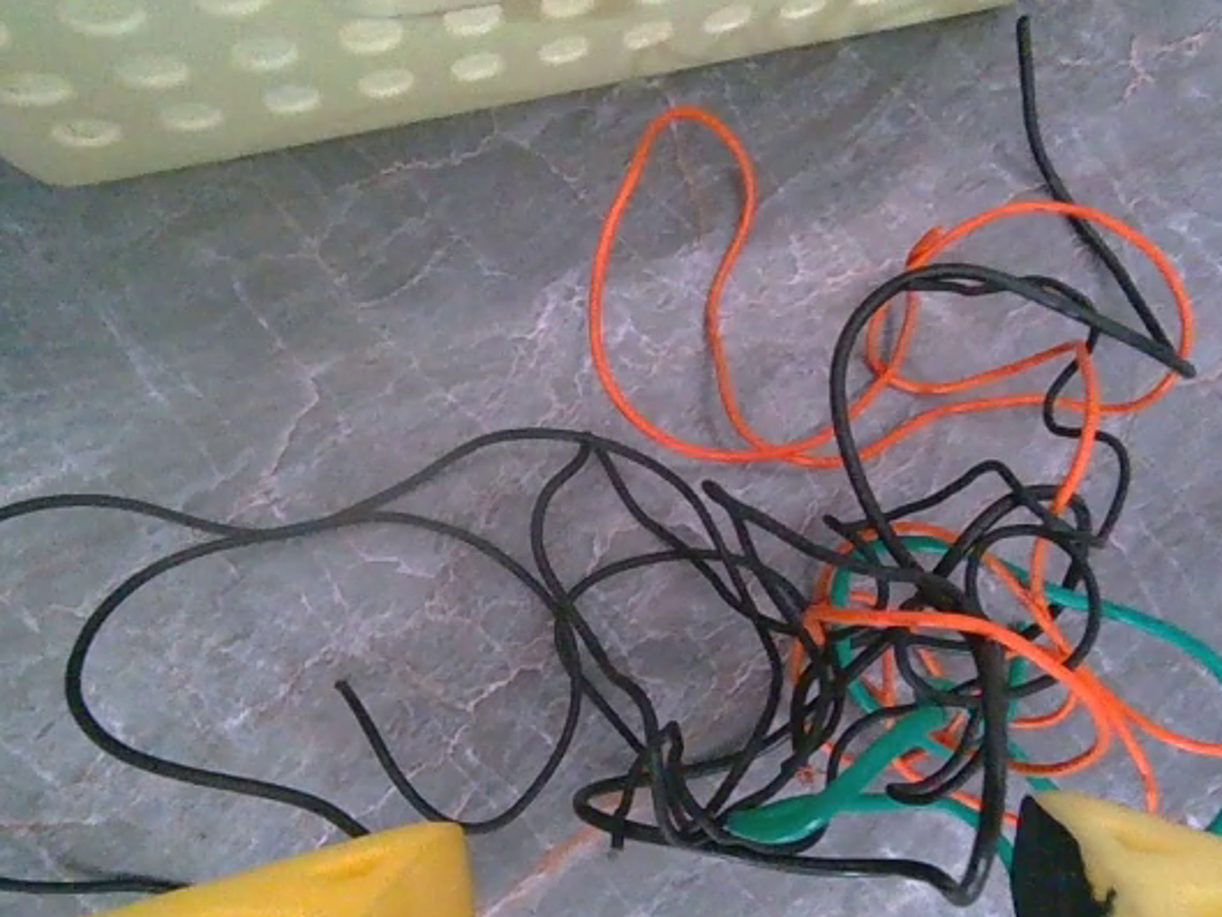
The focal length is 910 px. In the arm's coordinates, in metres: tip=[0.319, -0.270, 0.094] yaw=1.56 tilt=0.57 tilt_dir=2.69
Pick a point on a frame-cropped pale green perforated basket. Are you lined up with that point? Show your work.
Frame-cropped pale green perforated basket: pixel (146, 58)
Spot straight below the gripper: (634, 717)
Gap right in the image ~ -0.070 m
Gap up in the image ~ 0.095 m
Image right, in the arm's axes = (cos(yaw), sin(yaw)) = (cos(1.56), sin(1.56)) = (0.011, 1.000)
Image up, in the arm's axes = (-sin(yaw), cos(yaw)) = (-1.000, 0.011)
Move = gap right * image right + gap up * image up = -0.070 * (0.011, 1.000) + 0.095 * (-1.000, 0.011) = (-0.096, -0.069) m
Goal = tip + move = (0.319, -0.270) + (-0.096, -0.069) = (0.223, -0.339) m
Distance to move = sqrt((-0.096)**2 + (-0.069)**2) = 0.118 m
Lined up (within 0.02 m)? 0.118 >= 0.02, so no
